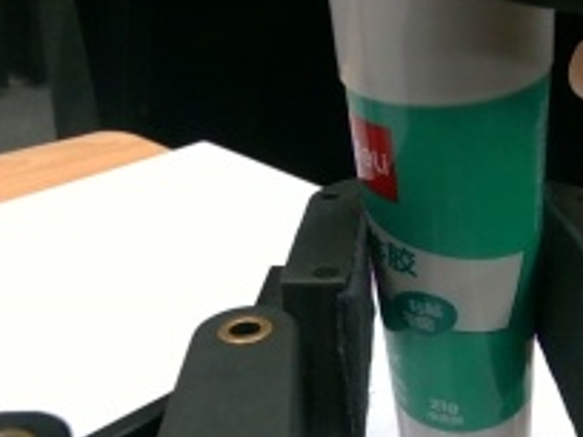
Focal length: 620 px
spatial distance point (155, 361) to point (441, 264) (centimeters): 23.3
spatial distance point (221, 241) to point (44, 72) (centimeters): 240.2
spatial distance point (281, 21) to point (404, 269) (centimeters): 103.6
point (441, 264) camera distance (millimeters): 85
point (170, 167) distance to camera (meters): 0.497
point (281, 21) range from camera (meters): 1.070
